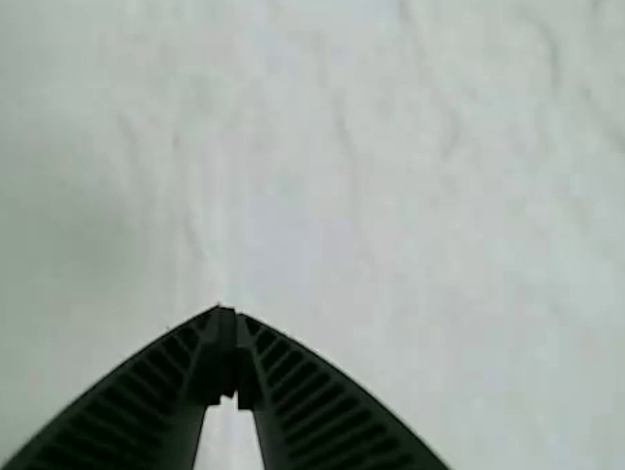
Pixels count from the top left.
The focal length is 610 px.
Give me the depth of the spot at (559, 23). 184 mm
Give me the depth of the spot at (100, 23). 201 mm
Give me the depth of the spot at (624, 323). 184 mm
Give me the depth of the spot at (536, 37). 185 mm
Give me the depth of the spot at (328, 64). 192 mm
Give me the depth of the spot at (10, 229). 206 mm
